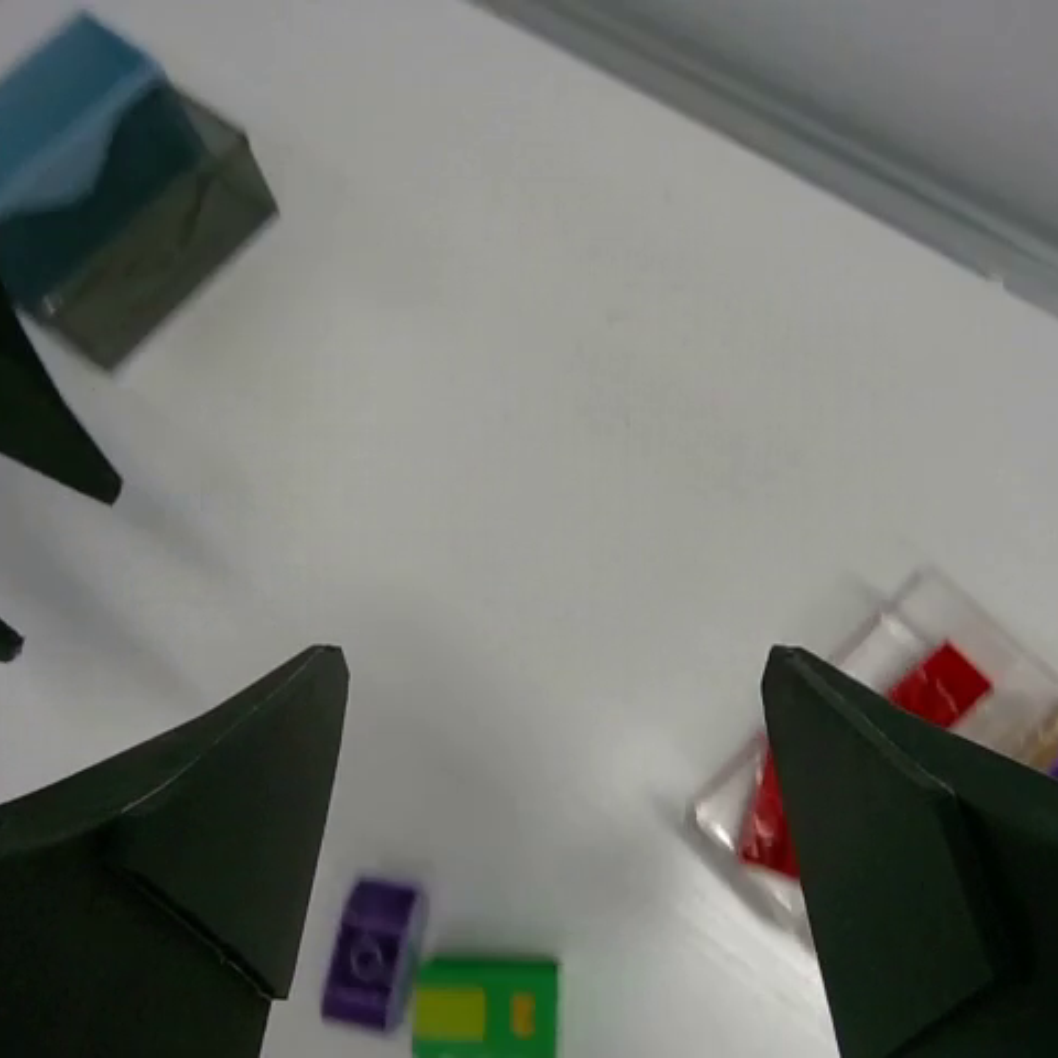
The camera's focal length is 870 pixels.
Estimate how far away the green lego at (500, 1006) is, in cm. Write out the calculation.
Physical span ~ 6.2 cm
Opposite edges: (415, 1006), (556, 1006)
Apparent span = 556 - 415 = 141 px
Depth = focal length * physical span / apparent span = 870 * 6.2 / 141 = 38.3 cm
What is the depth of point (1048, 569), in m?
0.455
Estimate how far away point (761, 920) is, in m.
0.409
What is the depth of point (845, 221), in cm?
53.2
